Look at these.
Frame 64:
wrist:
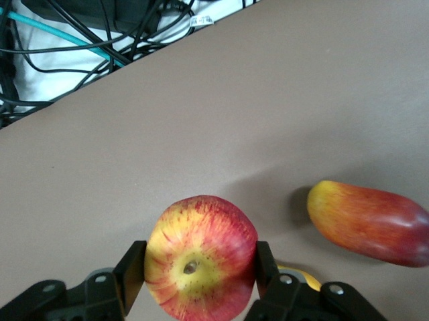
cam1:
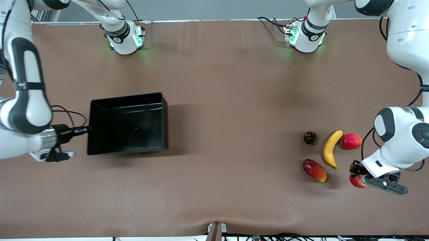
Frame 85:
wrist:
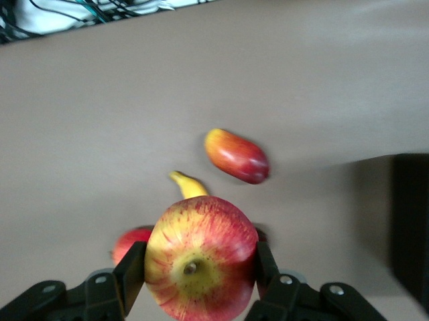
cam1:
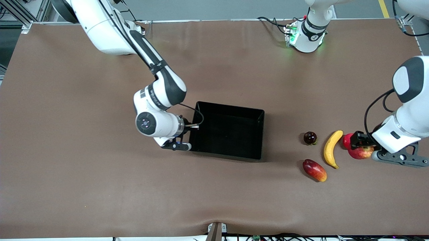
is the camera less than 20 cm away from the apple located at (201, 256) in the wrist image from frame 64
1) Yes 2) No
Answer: 1)
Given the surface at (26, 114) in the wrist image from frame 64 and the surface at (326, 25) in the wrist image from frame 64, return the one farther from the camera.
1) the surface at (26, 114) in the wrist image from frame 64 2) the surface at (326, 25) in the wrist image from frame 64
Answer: 1)
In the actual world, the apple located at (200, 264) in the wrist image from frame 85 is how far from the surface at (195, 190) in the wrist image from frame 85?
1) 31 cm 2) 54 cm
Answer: 1)
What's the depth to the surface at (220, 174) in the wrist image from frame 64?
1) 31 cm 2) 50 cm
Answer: 1)
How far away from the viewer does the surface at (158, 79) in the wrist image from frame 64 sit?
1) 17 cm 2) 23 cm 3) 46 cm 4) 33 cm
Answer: 4)
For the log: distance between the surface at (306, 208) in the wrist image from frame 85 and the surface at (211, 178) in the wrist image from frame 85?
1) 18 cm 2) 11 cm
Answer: 1)
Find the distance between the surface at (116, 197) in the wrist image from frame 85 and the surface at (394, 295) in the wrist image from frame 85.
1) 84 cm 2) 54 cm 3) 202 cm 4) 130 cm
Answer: 2)
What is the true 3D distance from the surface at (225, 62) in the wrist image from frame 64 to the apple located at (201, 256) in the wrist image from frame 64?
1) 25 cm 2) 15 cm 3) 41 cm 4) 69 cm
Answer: 1)
